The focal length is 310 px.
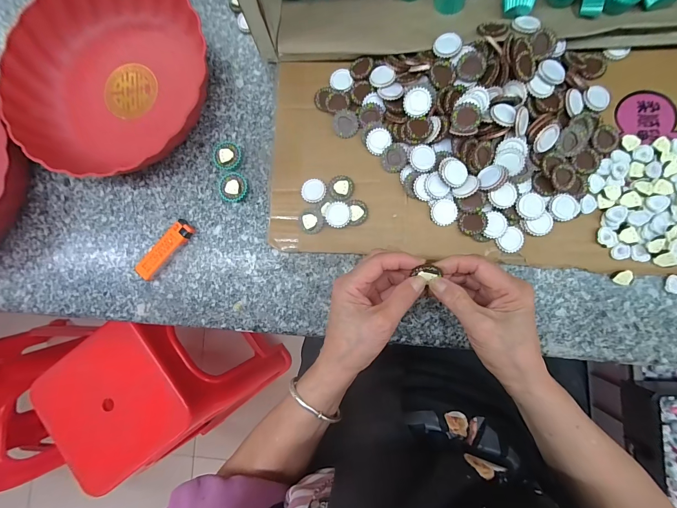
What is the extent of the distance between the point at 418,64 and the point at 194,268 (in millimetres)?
337

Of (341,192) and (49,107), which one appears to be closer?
(341,192)

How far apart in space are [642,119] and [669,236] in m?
0.13

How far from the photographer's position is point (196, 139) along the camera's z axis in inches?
14.86

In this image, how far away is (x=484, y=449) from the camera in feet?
1.01

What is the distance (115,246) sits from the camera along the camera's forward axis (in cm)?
37.8

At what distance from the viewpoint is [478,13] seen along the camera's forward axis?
0.33 meters

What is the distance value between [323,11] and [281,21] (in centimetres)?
4.9

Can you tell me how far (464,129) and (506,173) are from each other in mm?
61

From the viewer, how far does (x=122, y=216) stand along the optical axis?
1.245 ft

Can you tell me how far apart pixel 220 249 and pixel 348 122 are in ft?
0.68

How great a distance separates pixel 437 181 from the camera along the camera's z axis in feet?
1.06

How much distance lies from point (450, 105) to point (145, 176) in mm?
361

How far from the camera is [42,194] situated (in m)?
0.39

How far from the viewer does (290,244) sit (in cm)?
34.9

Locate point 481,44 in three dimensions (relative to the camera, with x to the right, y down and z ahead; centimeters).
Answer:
(14.4, -21.1, 31.2)

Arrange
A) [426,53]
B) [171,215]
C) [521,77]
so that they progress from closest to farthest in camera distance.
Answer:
[521,77] → [426,53] → [171,215]

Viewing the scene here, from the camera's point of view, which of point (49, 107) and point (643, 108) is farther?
point (49, 107)

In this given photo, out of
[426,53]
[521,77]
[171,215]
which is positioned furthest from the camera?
[171,215]

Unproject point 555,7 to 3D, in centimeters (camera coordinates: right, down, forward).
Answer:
(22.8, -25.8, 32.4)

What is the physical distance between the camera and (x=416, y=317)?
337mm

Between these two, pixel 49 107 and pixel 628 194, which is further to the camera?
pixel 49 107

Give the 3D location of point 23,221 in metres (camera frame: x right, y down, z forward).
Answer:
(-0.395, -0.041, 0.388)
